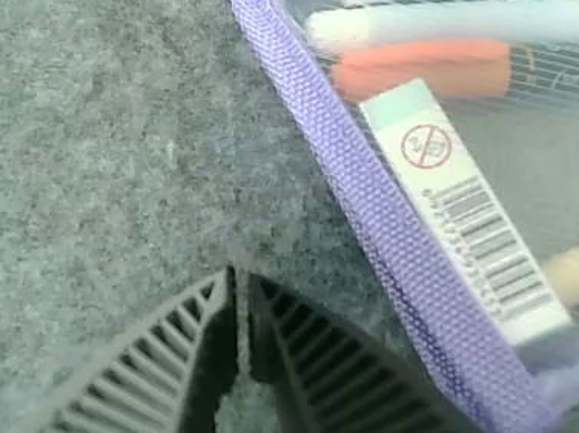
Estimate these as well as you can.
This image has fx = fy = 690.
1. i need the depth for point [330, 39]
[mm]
about 160 mm
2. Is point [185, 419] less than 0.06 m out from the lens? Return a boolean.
false
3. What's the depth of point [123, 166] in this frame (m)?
about 0.161 m
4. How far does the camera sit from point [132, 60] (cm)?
about 16.6 cm
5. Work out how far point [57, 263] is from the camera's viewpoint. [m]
about 0.155 m
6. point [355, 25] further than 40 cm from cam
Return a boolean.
false
